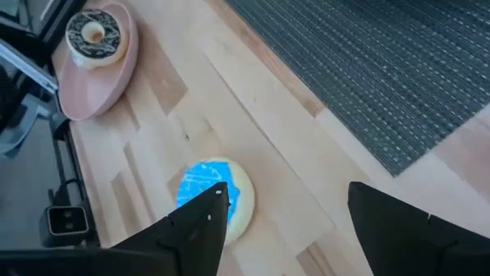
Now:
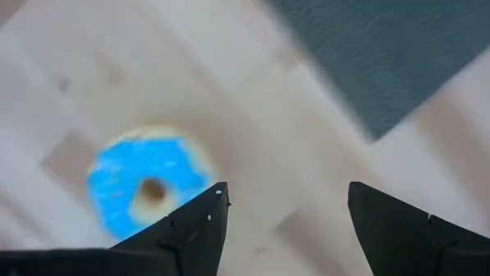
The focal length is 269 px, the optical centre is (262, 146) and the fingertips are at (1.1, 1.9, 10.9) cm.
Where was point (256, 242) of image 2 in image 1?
[280, 269]
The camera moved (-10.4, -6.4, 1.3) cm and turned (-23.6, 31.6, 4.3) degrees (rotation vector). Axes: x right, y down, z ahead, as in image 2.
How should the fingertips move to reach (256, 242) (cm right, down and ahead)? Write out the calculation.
Same point in image 1: (280, 269)
Lens distortion: small
Without the rotation = (280, 269) rotated by (23.6, -31.6, -4.3) degrees = (130, 159)
Shift in x = 130 − 256 = -126 px
Pixels from centre = 130 − 262 = -132 px
Depth = (focal length × move right − pixels from centre × move ahead) / shift = (269 × (-10.4) − (-132) × 1.3) / (-126) = (-2797.6 − (-171.6)) / (-126) = -2626 / (-126) = 20.8 cm
Right of the camera = (x − centre x) × depth / focal length = (256 − 262) × 20.8 / 269 = -0.5 cm
Down from the camera = (y − centre y) × depth / focal length = (242 − 146) × 20.8 / 269 = 7.4 cm
Offset = (right, down, depth) − fingertips = (-0.5, 7.4, 20.8) − (1.1, 1.9, 10.9) = (-1.6, 5.5, 9.9) cm
Between the fingers? no
